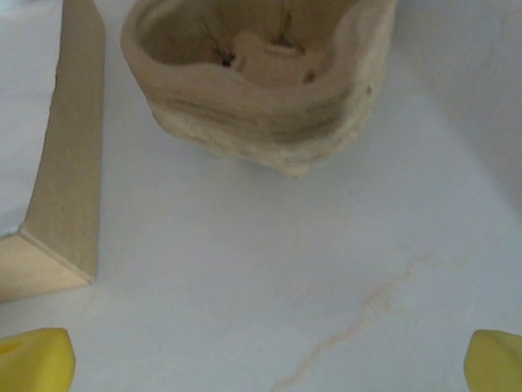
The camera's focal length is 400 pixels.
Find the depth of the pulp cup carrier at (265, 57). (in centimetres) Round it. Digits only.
19
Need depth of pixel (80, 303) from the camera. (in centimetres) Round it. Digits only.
19
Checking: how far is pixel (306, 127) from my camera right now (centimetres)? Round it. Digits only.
15
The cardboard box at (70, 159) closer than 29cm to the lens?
yes
